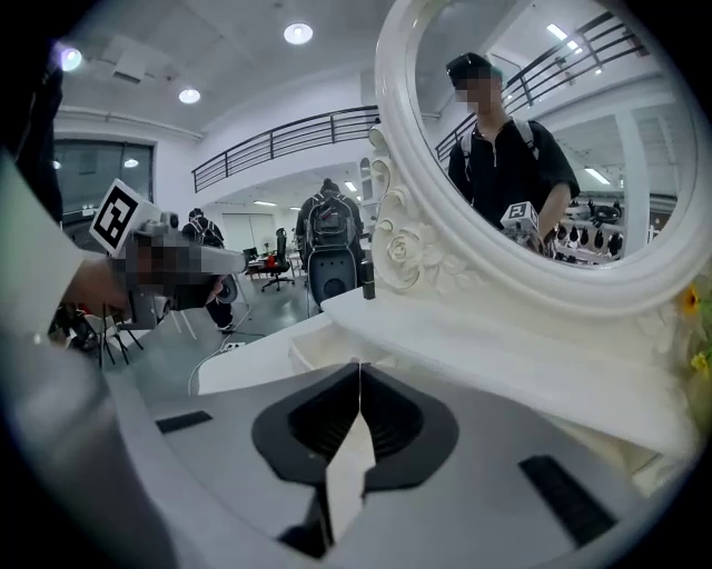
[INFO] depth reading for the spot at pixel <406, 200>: 10 inches
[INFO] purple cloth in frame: No
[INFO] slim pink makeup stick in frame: No
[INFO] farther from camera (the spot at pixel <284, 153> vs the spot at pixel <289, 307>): The spot at pixel <284, 153>
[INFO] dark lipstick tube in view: Yes
